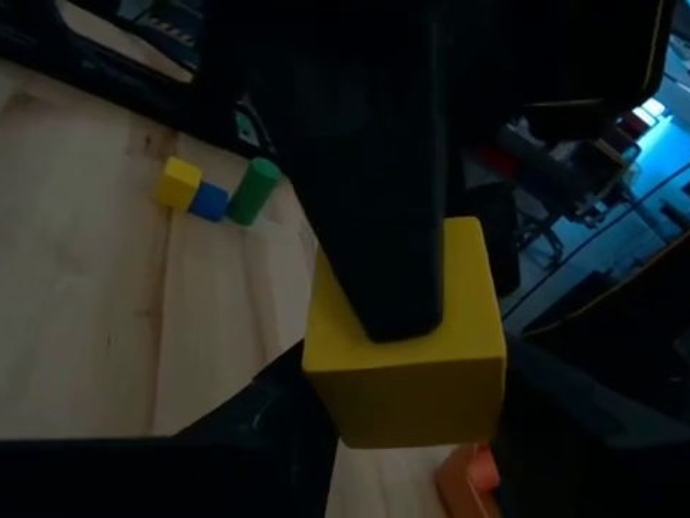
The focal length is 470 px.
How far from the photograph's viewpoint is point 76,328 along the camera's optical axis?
299 millimetres

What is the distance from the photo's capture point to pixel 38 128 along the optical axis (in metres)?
0.406

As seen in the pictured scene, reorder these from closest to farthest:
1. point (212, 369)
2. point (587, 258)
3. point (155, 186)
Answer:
point (212, 369) < point (155, 186) < point (587, 258)

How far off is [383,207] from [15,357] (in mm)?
278

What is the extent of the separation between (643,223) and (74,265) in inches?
145.05

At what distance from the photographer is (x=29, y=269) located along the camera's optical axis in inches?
12.21

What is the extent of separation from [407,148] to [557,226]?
12.995 feet

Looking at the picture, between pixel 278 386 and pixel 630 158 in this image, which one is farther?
pixel 630 158

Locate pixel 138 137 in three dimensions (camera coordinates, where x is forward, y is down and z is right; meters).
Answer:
(0.479, -0.122, -0.207)

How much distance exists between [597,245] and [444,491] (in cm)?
349.4

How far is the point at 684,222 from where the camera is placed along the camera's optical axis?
3.000 m

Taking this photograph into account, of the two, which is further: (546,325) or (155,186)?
(546,325)

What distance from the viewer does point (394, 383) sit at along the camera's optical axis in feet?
0.244

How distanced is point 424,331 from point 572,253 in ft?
12.099

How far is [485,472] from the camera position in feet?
1.200

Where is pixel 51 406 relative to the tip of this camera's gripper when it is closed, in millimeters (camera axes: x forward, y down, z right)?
(151, 61, -176)

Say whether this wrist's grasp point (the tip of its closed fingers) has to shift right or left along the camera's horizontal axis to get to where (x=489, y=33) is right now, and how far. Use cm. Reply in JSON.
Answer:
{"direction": "right", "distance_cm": 2.6}

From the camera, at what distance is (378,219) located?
0.074m

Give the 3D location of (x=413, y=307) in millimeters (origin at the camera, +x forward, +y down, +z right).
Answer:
(70, 7, 10)

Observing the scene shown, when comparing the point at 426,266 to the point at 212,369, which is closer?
the point at 426,266

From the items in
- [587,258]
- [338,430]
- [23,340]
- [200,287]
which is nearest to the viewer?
[338,430]

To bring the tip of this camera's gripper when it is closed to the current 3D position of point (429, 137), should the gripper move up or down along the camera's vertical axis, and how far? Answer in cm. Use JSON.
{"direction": "up", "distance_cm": 4.0}

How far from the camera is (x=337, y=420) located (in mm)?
84

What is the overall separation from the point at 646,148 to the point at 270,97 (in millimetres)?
4291

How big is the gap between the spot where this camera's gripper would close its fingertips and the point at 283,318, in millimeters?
310

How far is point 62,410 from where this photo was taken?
0.857 feet

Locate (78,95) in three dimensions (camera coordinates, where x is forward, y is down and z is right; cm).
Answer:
(47.1, -16.1, -26.2)
